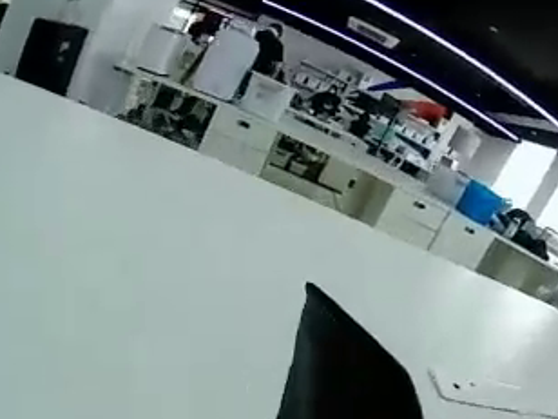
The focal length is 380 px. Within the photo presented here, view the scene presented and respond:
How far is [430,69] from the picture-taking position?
5.300 meters

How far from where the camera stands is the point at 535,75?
367.3 cm

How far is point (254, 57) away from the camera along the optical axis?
2.062 meters

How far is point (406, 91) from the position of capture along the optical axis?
18.637 ft

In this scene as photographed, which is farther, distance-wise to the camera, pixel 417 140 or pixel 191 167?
pixel 417 140

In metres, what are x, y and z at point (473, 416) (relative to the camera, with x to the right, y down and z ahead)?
(0.208, 0.233, 0.342)

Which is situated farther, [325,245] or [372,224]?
[372,224]

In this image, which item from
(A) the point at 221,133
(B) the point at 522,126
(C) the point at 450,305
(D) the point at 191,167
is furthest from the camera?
(B) the point at 522,126

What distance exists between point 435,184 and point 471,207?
47.0 cm

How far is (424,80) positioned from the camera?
17.558 ft

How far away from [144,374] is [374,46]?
594.5 centimetres

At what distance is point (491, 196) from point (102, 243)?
2.455 meters

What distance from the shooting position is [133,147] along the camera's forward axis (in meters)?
0.816

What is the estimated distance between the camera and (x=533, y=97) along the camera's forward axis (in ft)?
13.713

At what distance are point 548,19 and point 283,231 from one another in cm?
349.8

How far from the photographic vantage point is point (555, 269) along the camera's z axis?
2346 mm

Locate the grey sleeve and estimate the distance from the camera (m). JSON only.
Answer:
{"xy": [330, 387], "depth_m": 0.131}

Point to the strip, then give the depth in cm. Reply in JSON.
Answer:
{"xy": [493, 387], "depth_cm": 40.7}

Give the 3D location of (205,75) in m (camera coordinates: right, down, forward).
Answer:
(-0.455, -0.746, 2.054)
